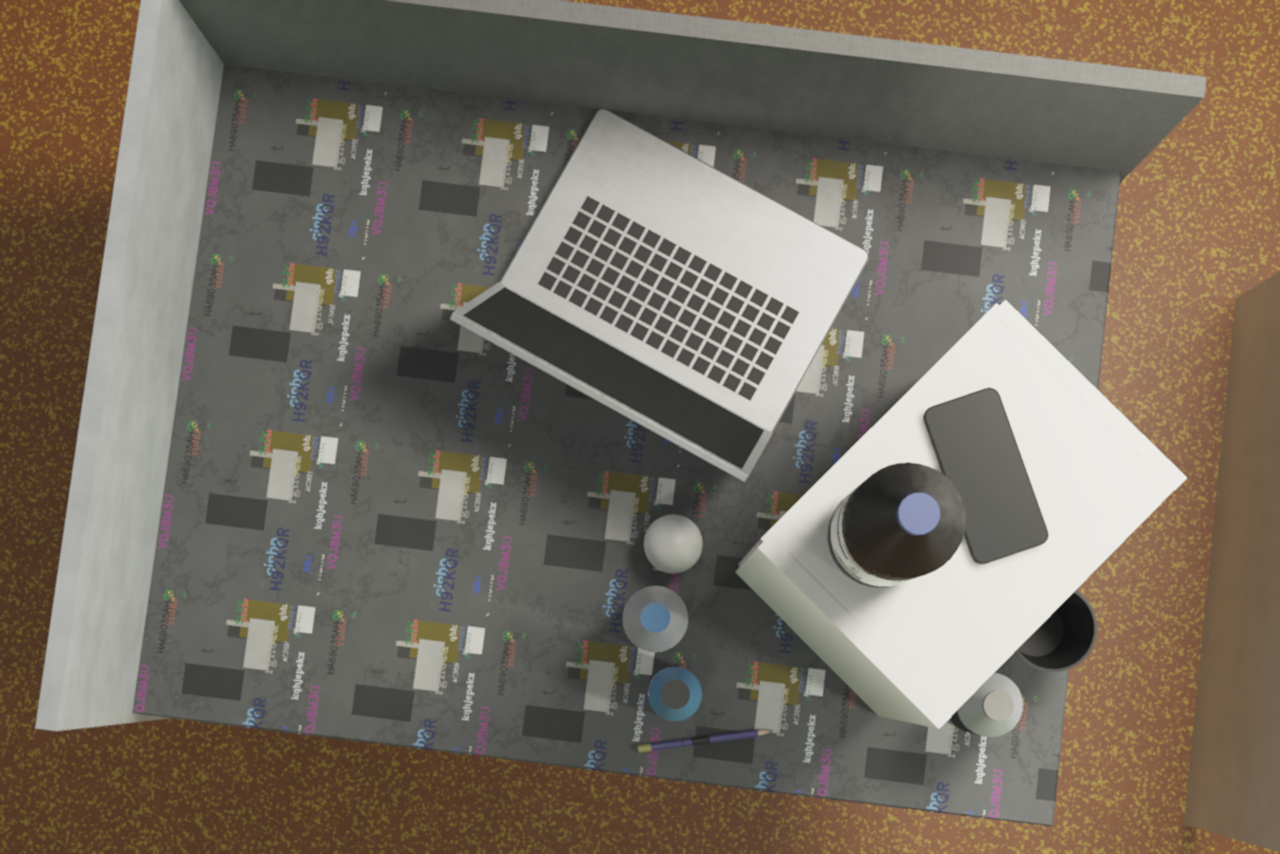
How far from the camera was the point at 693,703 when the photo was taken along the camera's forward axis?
8.218ft

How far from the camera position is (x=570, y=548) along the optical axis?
8.599 ft

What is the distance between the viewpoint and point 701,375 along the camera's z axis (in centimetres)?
262.7

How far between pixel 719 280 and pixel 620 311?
11.2 cm

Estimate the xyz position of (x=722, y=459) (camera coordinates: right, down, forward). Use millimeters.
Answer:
(82, 32, 2430)

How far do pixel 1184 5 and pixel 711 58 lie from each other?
133.9cm

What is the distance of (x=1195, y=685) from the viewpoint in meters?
3.40

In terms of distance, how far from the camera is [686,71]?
2.45 m

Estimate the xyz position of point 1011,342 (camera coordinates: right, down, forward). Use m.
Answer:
(0.319, -0.073, 2.095)

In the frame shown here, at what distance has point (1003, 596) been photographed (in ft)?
6.80

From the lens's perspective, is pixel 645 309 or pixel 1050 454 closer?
pixel 1050 454

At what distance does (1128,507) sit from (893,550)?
1.149 ft

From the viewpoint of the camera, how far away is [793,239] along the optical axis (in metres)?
2.64

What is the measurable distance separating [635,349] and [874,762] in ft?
1.68

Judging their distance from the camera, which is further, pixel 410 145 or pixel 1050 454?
pixel 410 145

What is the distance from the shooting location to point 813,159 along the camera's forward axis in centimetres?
266.1

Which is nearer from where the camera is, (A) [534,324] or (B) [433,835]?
(A) [534,324]
